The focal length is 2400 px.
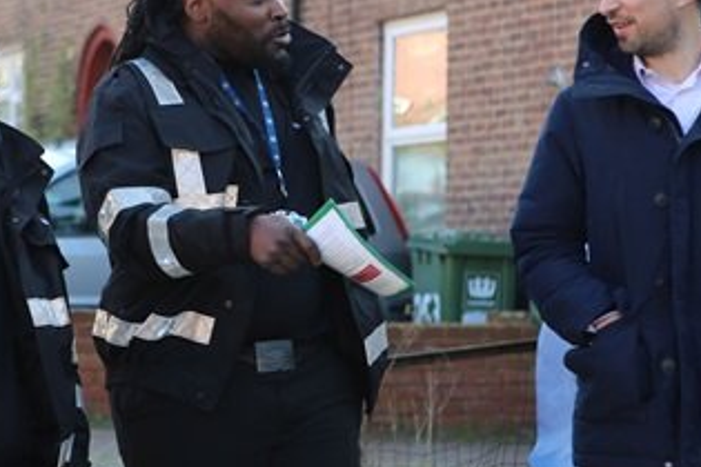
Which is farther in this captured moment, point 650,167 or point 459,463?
point 459,463

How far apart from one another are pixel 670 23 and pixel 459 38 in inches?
503

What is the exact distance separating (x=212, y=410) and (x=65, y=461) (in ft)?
1.09

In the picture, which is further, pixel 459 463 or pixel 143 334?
pixel 459 463

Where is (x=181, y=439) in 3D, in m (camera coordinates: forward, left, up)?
(5.18, 0.36, -0.44)

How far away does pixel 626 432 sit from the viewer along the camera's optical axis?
516 centimetres

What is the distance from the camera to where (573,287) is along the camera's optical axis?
5249mm

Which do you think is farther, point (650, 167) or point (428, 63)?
point (428, 63)

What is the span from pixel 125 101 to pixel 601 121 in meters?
1.05

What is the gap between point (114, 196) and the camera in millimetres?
5174

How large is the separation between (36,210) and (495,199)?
1253cm

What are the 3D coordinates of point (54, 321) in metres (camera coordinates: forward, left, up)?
(5.02, 0.62, -0.18)

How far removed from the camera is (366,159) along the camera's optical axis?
1967 cm

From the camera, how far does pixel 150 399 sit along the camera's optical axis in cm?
521

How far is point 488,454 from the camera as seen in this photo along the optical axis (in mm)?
10995

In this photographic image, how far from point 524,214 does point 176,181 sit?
784 millimetres

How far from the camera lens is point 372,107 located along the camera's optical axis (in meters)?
19.5

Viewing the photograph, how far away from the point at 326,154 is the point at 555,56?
37.7ft

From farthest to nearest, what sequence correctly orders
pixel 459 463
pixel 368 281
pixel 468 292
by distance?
pixel 468 292, pixel 459 463, pixel 368 281

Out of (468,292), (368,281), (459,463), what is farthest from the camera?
(468,292)

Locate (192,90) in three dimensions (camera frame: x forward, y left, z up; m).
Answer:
(5.31, 0.35, 0.32)

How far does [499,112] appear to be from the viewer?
1753 cm

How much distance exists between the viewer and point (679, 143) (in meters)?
5.22
